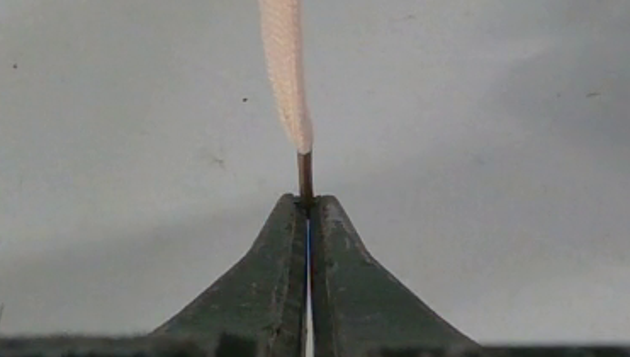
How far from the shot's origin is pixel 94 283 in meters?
0.23

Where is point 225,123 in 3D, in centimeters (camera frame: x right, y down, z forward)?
(-2.4, -1.5, 19.7)

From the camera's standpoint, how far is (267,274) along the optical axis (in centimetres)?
10.1

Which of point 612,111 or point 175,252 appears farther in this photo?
point 175,252

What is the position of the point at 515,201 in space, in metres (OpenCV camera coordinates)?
(0.055, 0.006, 0.203)

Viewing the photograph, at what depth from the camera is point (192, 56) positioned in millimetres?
188

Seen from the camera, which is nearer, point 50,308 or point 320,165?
point 320,165

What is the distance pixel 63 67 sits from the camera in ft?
0.63

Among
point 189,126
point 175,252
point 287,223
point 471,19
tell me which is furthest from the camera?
point 175,252

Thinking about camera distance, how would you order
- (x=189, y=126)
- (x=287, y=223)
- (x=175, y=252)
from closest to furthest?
(x=287, y=223) < (x=189, y=126) < (x=175, y=252)

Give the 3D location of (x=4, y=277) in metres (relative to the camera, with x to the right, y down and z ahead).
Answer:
(-0.097, 0.031, 0.231)

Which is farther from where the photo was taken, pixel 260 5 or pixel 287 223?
pixel 260 5

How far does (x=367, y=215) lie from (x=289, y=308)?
12.0cm

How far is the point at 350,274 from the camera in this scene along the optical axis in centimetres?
10.1

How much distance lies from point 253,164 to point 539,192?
0.08 m

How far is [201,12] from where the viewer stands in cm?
18.2

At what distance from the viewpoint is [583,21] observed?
0.18 metres

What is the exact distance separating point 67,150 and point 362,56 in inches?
3.45

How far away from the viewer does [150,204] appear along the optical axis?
213 mm

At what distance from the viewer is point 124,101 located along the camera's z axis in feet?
0.64

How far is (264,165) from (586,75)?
0.288ft

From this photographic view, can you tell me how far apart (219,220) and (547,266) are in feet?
0.31

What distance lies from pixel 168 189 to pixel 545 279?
0.11 m
